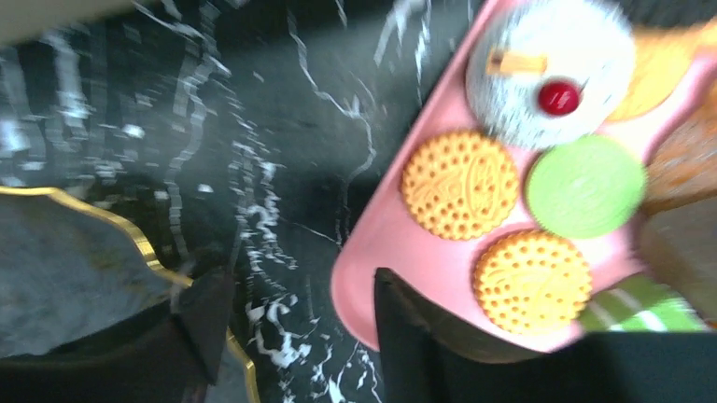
Input: Measuring sideways from the white cake, which edge of the frame, left or right, could a ruler reach in the shortest distance?
Options: left | right
Output: right
Input: If the photo is cropped starting at the lower edge, would the green macaron be removed before the white cake?
Options: yes | no
Output: yes
